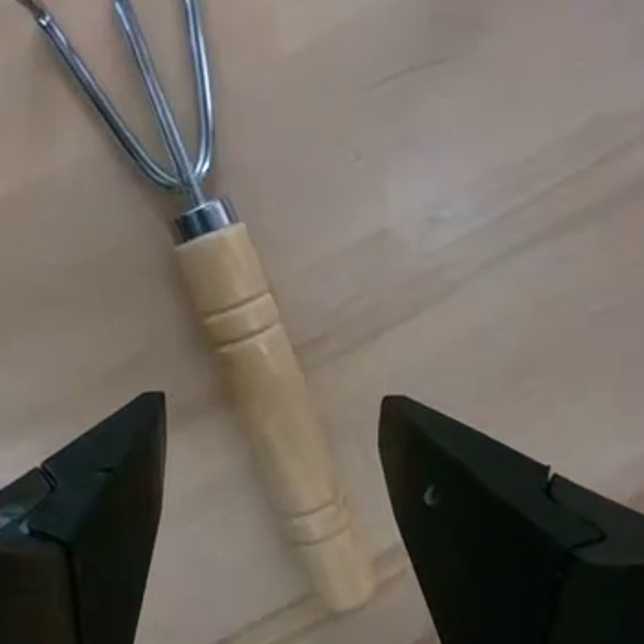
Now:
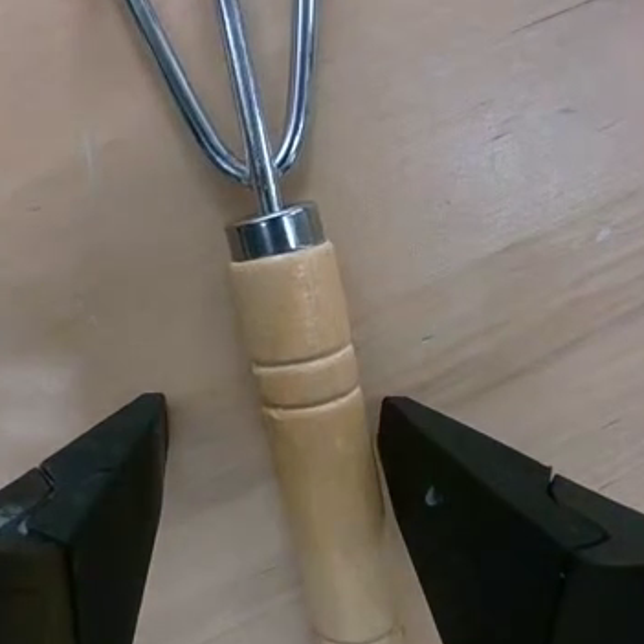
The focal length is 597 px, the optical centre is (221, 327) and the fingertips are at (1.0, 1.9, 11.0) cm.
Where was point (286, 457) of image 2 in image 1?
[235, 385]
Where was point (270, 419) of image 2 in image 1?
[220, 355]
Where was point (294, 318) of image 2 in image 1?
[225, 277]
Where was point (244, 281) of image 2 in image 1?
[185, 258]
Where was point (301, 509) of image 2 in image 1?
[253, 425]
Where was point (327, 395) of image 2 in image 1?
[257, 328]
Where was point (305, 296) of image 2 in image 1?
[231, 260]
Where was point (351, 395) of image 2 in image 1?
[274, 328]
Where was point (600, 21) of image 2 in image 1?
[434, 75]
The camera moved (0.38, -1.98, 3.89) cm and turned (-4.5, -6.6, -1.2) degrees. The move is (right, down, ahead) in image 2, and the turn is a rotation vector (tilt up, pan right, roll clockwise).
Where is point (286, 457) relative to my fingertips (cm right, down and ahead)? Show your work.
Match in image 1: (235, 385)
Lens distortion: small
With the camera's turn undone = (235, 385) rotated by (4.5, 6.6, 1.2) degrees = (303, 339)
Shift in y = 339 − 457 = -118 px
Pixels from centre = 339 − 327 = 12 px
Depth = (focal length × move down − pixels from centre × move ahead) / shift = (597 × (-1.98) − 12 × 3.89) / (-118) = (-1182.06 − 46.68) / (-118) = -1228.74 / (-118) = 10.4 cm
Right of the camera = (x − centre x) × depth / focal length = (286 − 221) × 10.4 / 597 = 1.1 cm
Down from the camera = (y − centre y) × depth / focal length = (457 − 327) × 10.4 / 597 = 2.3 cm
From the fingertips = (right, down, depth) − fingertips = (1.1, 2.3, 10.4) − (1.0, 1.9, 11.0) = (0.1, 0.4, -0.6) cm
Would the fingertips close on that exact spot? yes
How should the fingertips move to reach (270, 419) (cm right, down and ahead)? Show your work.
Match in image 1: (220, 355)
Lens distortion: small
With the camera's turn undone = (220, 355) rotated by (4.5, 6.6, 1.2) degrees = (289, 309)
Shift in y = 309 − 419 = -110 px
Pixels from centre = 309 − 327 = -18 px
Depth = (focal length × move down − pixels from centre × move ahead) / shift = (597 × (-1.98) − (-18) × 3.89) / (-110) = (-1182.06 − (-70.02)) / (-110) = -1112.04 / (-110) = 10.1 cm
Right of the camera = (x − centre x) × depth / focal length = (270 − 221) × 10.1 / 597 = 0.8 cm
Down from the camera = (y − centre y) × depth / focal length = (419 − 327) × 10.1 / 597 = 1.6 cm
From the fingertips = (right, down, depth) − fingertips = (0.8, 1.6, 10.1) − (1.0, 1.9, 11.0) = (-0.2, -0.3, -0.9) cm
Would the fingertips close on that exact spot? yes
